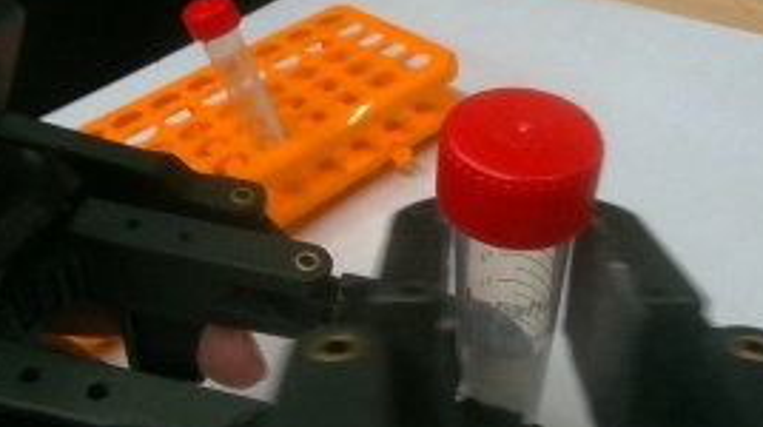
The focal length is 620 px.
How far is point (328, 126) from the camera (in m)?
0.30
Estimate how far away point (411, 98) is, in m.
0.32
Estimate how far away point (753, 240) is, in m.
0.27
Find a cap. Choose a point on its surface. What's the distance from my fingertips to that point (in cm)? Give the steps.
Where the fingertips would meet: pixel (497, 265), depth ≈ 11.2 cm
Cap: pixel (522, 146), depth ≈ 7.6 cm
Ahead = object depth - fingertip depth = 7.6 - 11.2 = -3.6 cm
Right of the fingertips ≈ 0.0 cm
Down from the fingertips ≈ -1.7 cm
Distance = √(ahead² + right² + down²) = √((-3.6)² + 0.0² + (-1.7)²) = 4.0 cm
